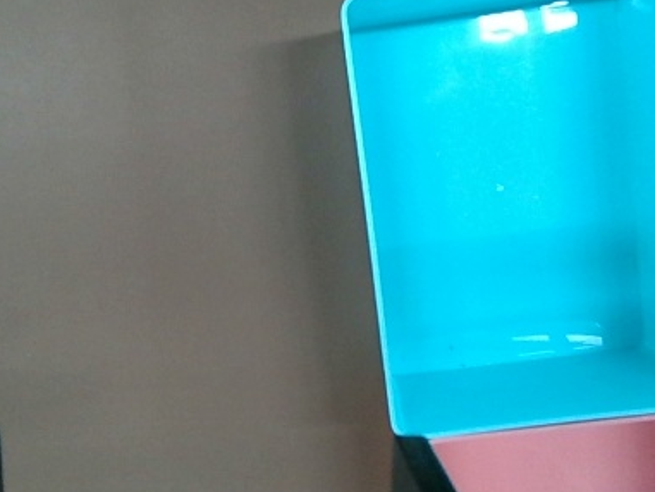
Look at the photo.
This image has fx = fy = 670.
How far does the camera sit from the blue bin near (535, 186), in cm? 57.6cm
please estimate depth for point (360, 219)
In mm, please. 572mm
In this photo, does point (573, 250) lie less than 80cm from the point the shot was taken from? yes
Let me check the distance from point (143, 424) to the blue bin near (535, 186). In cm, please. 39.7cm
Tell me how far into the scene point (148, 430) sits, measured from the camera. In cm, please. 59.2cm
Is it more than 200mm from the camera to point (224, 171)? yes
